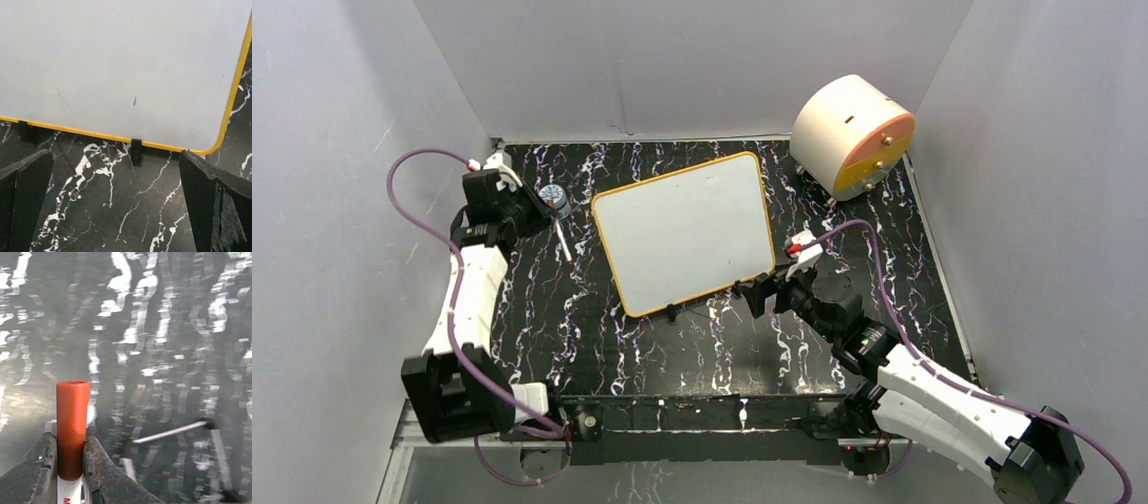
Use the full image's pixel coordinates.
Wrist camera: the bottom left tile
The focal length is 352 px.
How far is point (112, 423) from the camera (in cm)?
39.4
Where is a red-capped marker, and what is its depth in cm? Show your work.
Position in the image: (72, 414)
Edge pixels: (57, 430), (86, 430)
Size in the image = 86 - 57 = 29 px
Real size ≈ 1.1 cm
Distance from the camera = focal length · real size / size in the image = 352 · 1.1 / 29 = 13.4 cm
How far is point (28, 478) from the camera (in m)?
0.093
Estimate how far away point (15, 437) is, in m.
0.338
